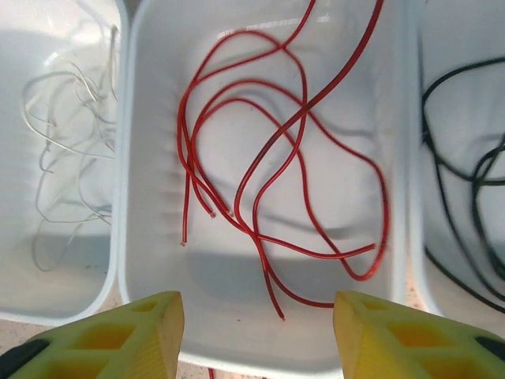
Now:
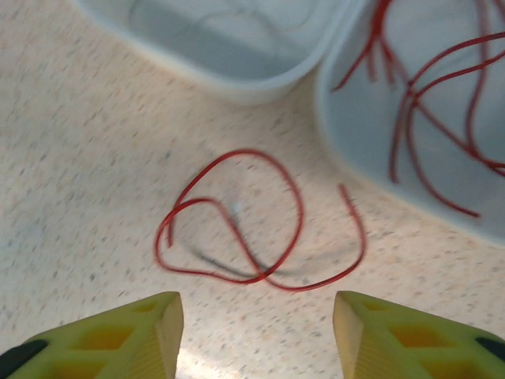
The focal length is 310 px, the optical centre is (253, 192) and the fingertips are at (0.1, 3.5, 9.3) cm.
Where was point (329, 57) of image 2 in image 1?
[120, 264]
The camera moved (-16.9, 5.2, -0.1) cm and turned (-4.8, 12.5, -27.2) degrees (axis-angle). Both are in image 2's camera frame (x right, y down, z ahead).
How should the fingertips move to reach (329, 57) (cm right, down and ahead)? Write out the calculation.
Same point in image 1: (120, 264)
Lens distortion: small
Without the rotation = (120, 264) rotated by (4.8, -12.5, 27.2) degrees = (18, 152)
Shift in x = 18 - 329 = -311 px
Pixels from centre = 18 - 253 = -235 px
Depth = (focal length × move right - pixels from centre × move ahead) / shift = (310 × (-16.9) - (-235) × (-0.1)) / (-311) = (-5239 - 23.5) / (-311) = -5262.5 / (-311) = 16.9 cm
Right of the camera = (x - centre x) × depth / focal length = (329 - 253) × 16.9 / 310 = 4.1 cm
Down from the camera = (y - centre y) × depth / focal length = (57 - 192) × 16.9 / 310 = -7.4 cm
Offset = (right, down, depth) - fingertips = (4.1, -7.4, 16.9) - (0.1, 3.5, 9.3) = (4.0, -10.9, 7.6) cm
Between the fingers? no
